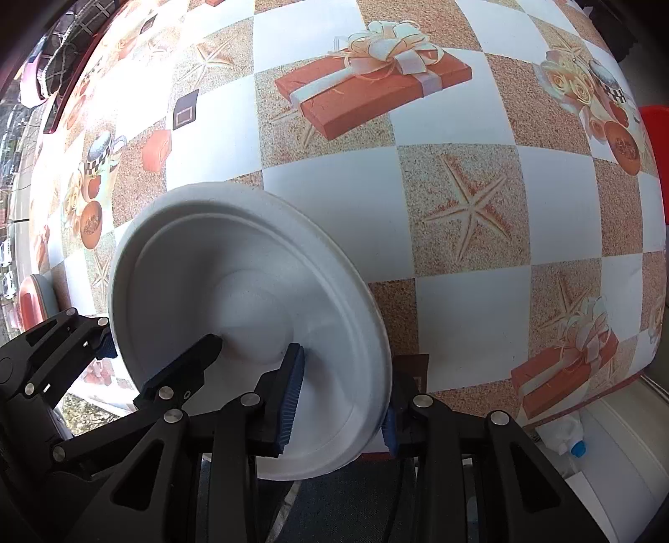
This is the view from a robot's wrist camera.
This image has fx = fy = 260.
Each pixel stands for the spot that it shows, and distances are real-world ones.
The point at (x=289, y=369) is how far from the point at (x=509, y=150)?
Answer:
Around 14.4 centimeters.
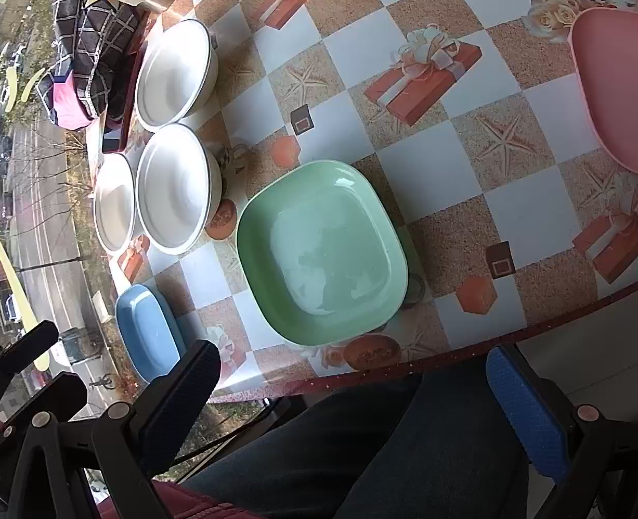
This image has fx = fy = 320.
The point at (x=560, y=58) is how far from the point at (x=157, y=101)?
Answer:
Around 41.2 centimeters.
